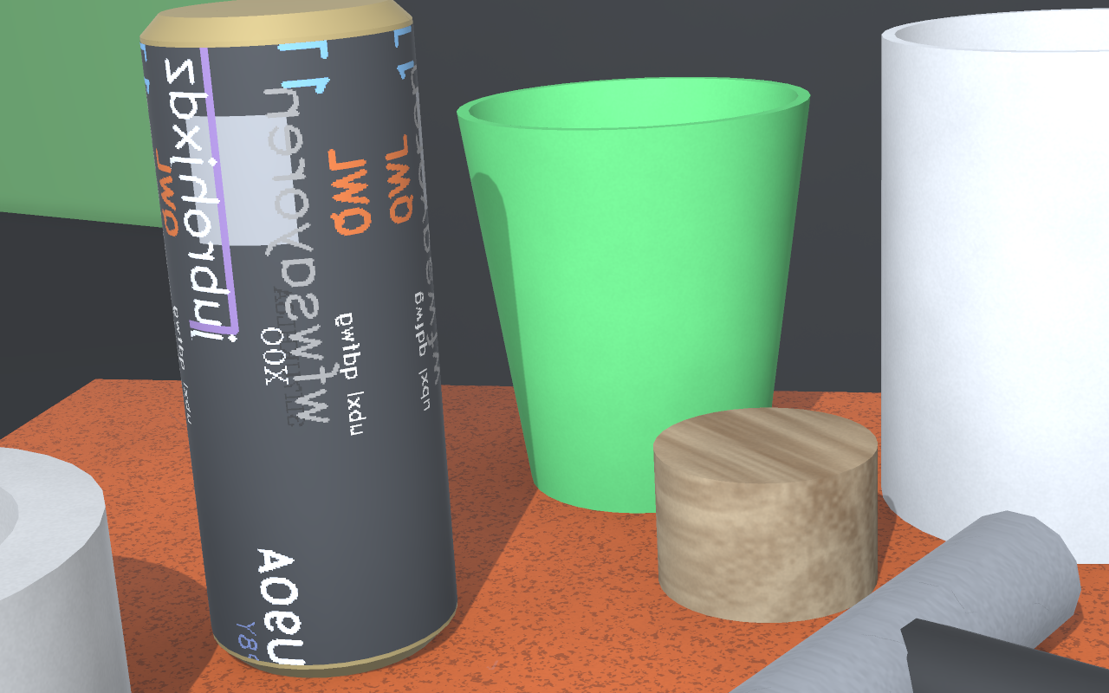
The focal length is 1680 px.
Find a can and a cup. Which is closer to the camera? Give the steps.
Can: at (305, 327), depth ≈ 31.9 cm
Cup: at (634, 262), depth ≈ 39.2 cm
Depths: 31.9 < 39.2
Closer to the camera: can
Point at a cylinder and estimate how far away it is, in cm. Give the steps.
Position in the image: (767, 514)
Edge pixels: (656, 514), (877, 514)
Span in the image = 877 − 656 = 221 px
Actual span ≈ 4.8 cm
Distance = focal length × actual span ÷ span in the image = 1680 × 4.8 ÷ 221 = 36.5 cm
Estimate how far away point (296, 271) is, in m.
0.32
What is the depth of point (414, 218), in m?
0.33
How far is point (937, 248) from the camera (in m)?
0.38
